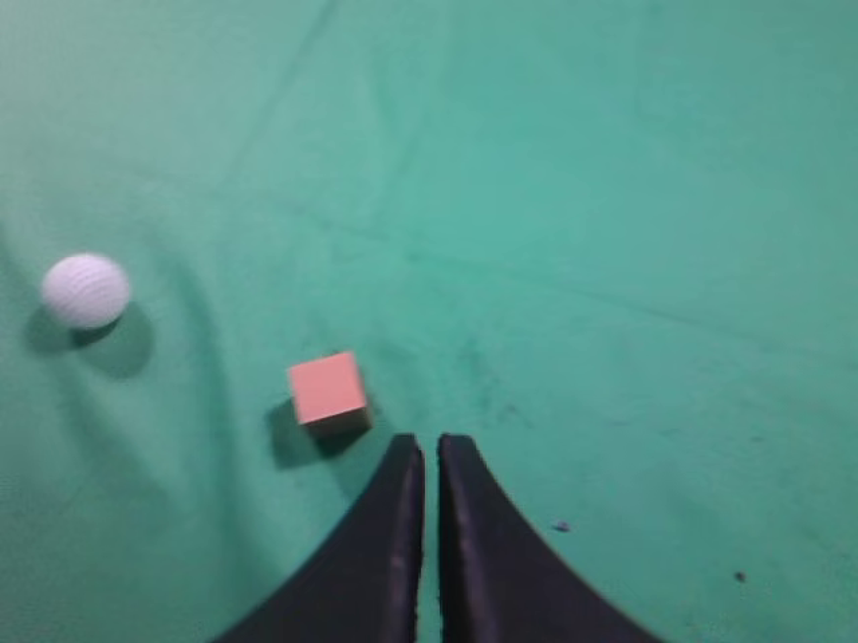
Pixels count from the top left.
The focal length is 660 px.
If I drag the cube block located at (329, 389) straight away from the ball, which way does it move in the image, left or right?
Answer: right
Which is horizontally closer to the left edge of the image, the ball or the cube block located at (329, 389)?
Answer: the ball
